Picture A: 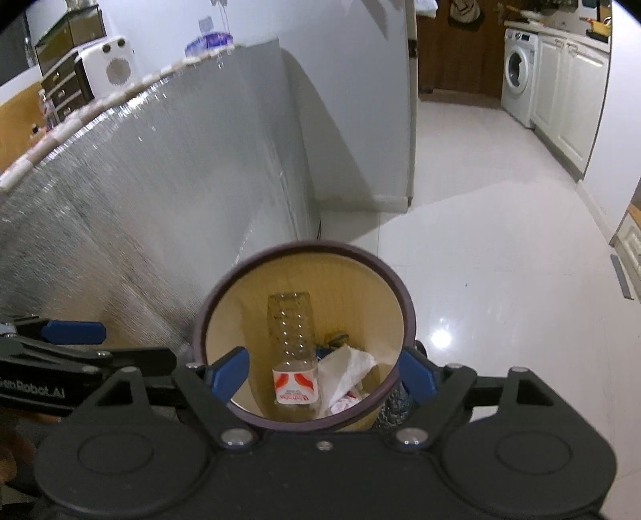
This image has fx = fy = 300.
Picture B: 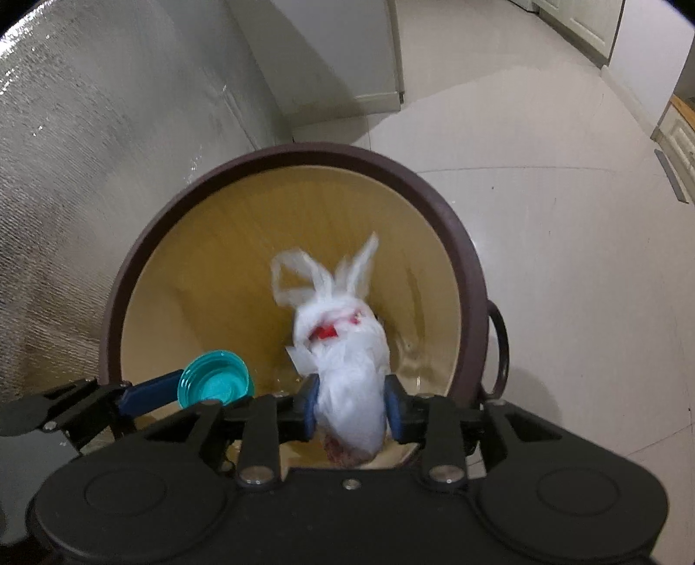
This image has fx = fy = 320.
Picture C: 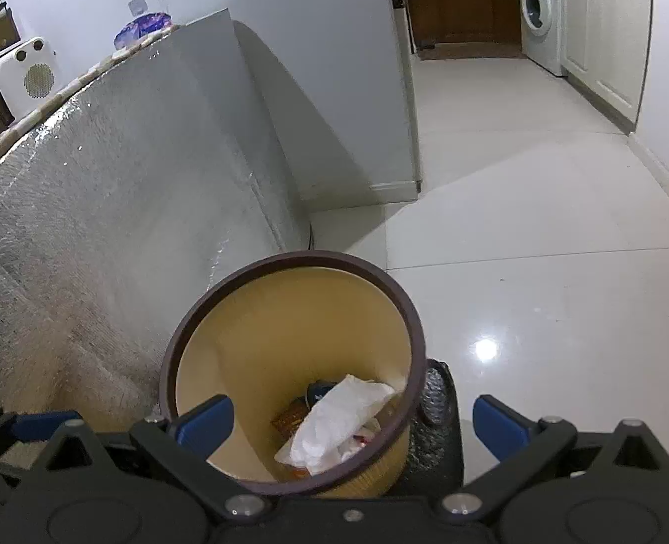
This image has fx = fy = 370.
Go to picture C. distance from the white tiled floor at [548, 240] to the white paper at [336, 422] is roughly 890 millimetres
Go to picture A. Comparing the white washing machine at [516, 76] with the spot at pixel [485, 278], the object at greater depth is the white washing machine at [516, 76].
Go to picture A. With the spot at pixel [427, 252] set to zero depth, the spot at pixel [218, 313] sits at -690 millimetres.
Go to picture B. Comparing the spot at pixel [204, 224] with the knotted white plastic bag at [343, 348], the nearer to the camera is the knotted white plastic bag at [343, 348].
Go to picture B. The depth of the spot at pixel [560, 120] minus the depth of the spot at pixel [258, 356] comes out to 450 millimetres.
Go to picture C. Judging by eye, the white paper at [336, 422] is 420 millimetres from the camera.
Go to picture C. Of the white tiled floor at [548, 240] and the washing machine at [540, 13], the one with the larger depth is the washing machine.
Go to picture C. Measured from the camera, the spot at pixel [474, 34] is 2374 millimetres away.
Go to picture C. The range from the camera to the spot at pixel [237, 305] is 399 millimetres.
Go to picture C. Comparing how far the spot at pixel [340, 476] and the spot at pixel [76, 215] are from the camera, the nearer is the spot at pixel [340, 476].
